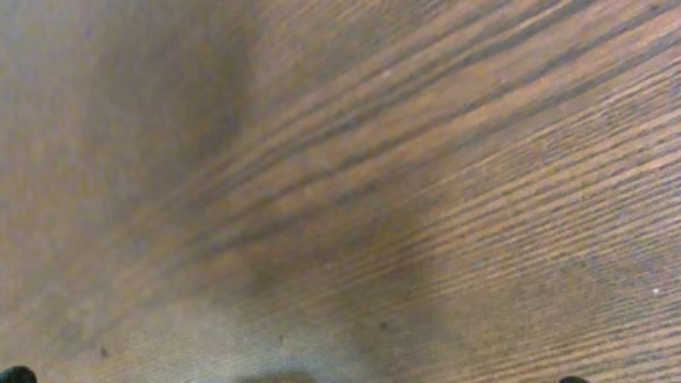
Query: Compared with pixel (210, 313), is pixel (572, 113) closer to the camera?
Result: yep
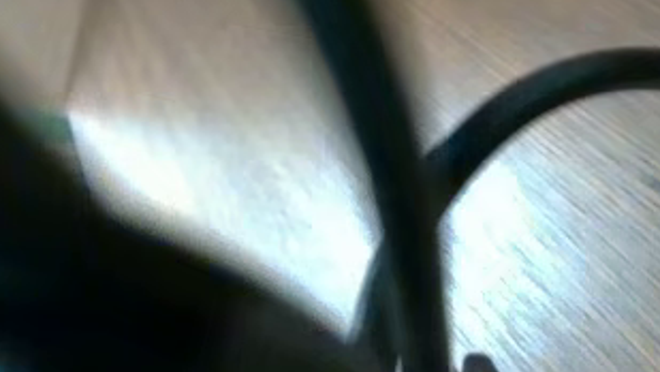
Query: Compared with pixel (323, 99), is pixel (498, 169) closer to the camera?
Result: yep
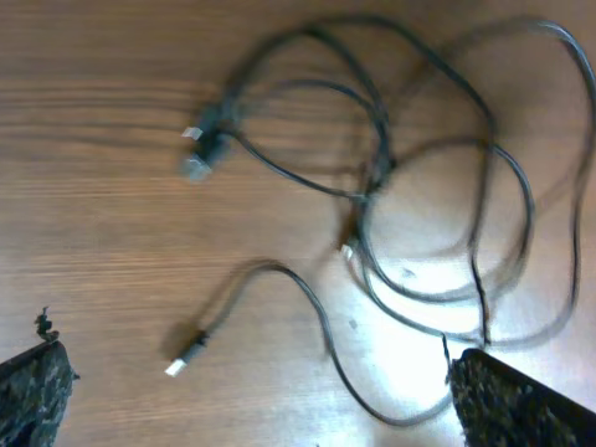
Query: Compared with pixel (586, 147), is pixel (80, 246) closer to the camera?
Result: yep
